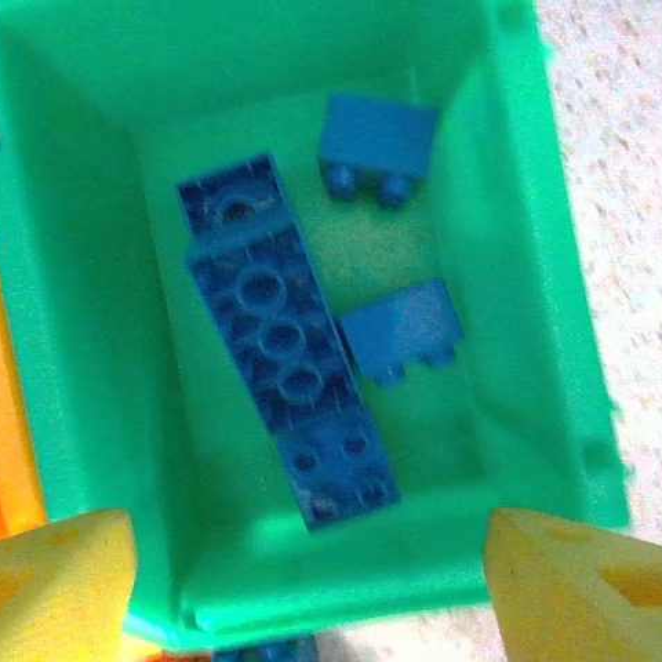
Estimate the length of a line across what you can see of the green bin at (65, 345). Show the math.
Real span: about 11.9 cm
Edges: (13, 338), (574, 234)
Span in the image = sqrt((574 - 13)^2 + (338 - 234)^2) = 571 px
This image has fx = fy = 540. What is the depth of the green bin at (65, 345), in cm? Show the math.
Depth = focal length * real span / span in the image = 540 * 11.9 / 571 = 11.3 cm
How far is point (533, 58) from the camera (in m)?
0.105
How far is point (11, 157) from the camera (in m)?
0.114
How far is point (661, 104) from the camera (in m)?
0.176
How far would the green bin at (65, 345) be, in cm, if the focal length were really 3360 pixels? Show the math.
Depth = focal length * real span / span in the image = 3360 * 11.9 / 571 = 70.0 cm
